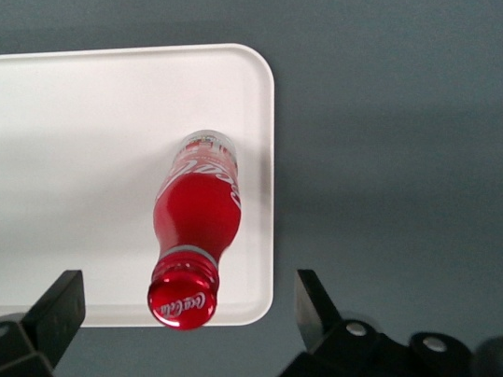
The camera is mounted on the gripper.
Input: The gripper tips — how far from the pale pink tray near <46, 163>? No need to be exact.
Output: 22 centimeters
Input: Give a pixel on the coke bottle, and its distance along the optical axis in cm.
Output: <196, 210>, 18 centimeters
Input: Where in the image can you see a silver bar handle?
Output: not visible
